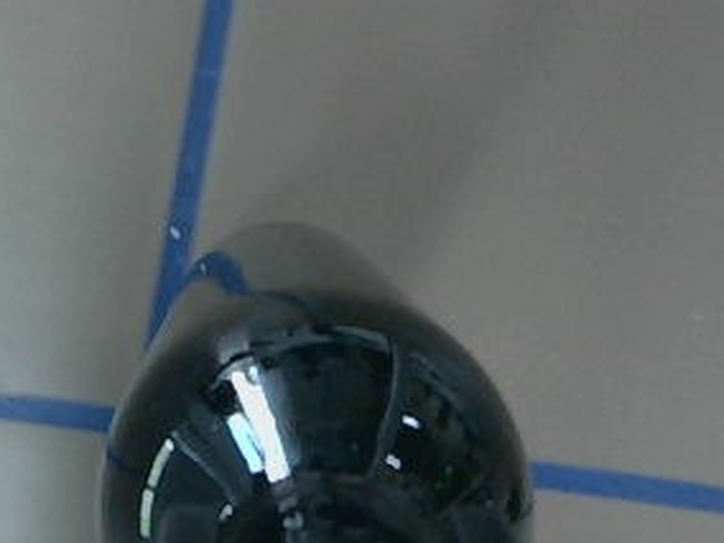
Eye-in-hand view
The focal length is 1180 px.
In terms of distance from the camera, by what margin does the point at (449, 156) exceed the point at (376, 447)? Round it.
About 22 cm.
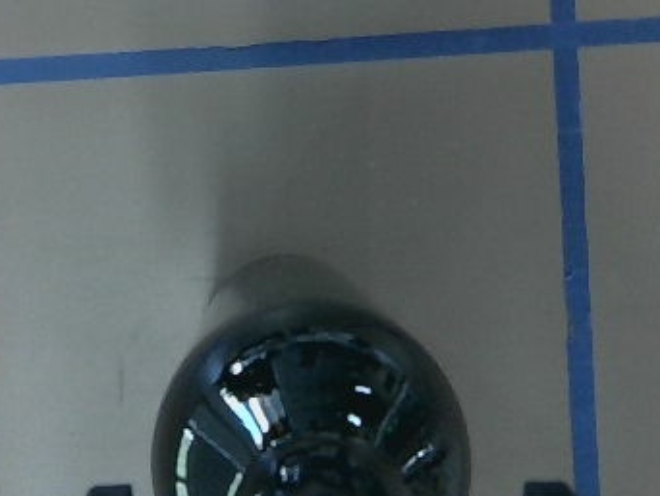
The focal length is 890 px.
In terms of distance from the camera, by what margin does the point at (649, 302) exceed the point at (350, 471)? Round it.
About 20 cm.
